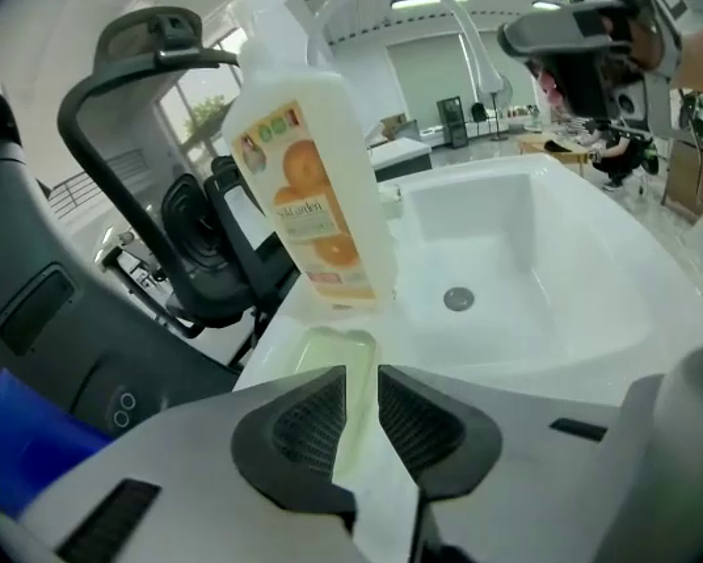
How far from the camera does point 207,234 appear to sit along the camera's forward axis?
444 mm

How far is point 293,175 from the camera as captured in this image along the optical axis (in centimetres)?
12.7

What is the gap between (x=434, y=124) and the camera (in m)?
3.561

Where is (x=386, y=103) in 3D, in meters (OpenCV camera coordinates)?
(0.700, -3.798, 3.274)

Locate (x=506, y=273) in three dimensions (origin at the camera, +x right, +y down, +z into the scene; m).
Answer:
(0.314, -0.013, 0.337)

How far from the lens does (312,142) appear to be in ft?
0.373

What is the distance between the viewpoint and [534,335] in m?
0.244

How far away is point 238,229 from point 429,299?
0.475m

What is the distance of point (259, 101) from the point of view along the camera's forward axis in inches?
3.84

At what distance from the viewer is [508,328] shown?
0.277 metres

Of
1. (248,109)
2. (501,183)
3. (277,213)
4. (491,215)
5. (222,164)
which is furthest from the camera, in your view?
(222,164)

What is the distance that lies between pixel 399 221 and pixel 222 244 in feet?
1.452

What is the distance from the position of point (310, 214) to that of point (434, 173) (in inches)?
16.22

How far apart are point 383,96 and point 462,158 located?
7.085 feet

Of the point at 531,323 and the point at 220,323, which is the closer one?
the point at 531,323

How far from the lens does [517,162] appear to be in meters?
0.313

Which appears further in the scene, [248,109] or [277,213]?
[277,213]

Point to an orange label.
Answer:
(308, 187)

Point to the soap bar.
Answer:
[324, 356]
